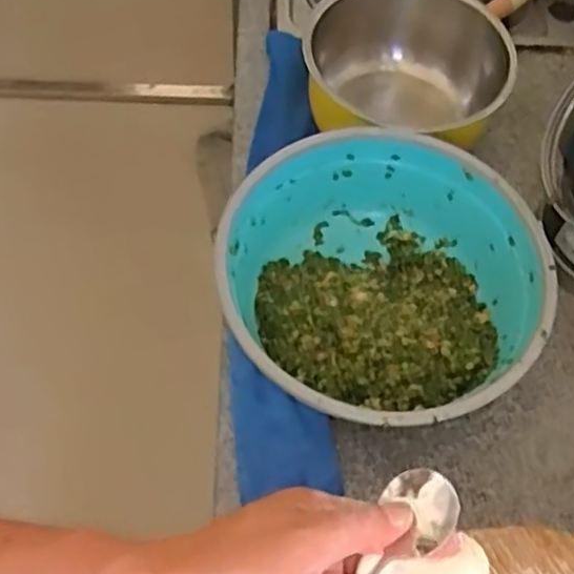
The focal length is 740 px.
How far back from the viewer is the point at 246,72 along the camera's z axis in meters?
0.88

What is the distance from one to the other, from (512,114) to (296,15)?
0.29 metres

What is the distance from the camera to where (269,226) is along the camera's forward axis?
0.73 metres

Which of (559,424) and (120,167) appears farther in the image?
(120,167)

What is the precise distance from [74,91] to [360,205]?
1.28 meters

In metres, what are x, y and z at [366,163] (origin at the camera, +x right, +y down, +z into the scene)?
(0.079, -0.122, 0.731)

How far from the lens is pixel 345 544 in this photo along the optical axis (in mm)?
352

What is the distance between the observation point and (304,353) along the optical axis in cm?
67.8

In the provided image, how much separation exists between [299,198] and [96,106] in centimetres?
123.3

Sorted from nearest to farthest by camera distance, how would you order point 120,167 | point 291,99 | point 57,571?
point 57,571, point 291,99, point 120,167

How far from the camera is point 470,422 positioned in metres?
0.69

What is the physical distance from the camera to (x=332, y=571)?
0.39 metres

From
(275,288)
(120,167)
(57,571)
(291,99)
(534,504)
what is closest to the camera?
(57,571)

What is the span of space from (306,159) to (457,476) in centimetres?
32.7

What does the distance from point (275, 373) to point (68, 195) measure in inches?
54.04

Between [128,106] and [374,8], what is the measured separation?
1.12m

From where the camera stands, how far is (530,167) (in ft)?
2.72

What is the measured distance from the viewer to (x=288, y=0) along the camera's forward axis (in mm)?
933

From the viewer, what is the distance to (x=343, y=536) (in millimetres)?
352

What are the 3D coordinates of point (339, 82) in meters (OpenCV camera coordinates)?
(0.062, -0.244, 0.882)

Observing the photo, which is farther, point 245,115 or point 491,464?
point 245,115

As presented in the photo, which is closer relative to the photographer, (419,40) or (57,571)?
(57,571)

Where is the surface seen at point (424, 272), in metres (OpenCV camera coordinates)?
(0.137, -0.014, 0.737)
